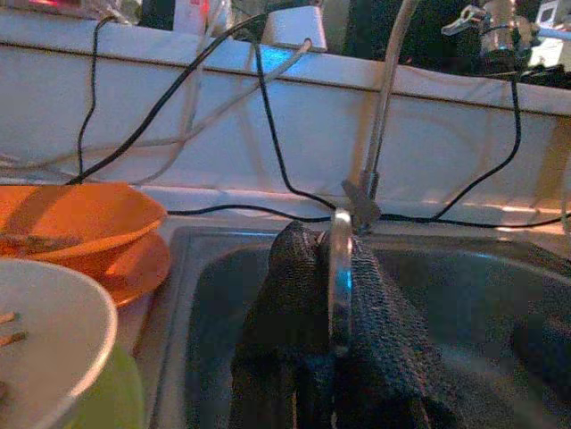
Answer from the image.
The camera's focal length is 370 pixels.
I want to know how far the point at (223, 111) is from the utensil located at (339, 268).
The estimated distance from the utensil located at (339, 268) to the point at (223, 111) is 43.8 centimetres.
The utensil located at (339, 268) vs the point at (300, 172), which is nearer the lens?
Between the utensil located at (339, 268) and the point at (300, 172), the lens is nearest to the utensil located at (339, 268).
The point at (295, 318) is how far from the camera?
The distance between the camera and the point at (295, 318) comes out to 6.2 centimetres.
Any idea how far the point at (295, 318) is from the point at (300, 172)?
A string stretched from the point at (295, 318) to the point at (300, 172) would measure 46.1 centimetres.
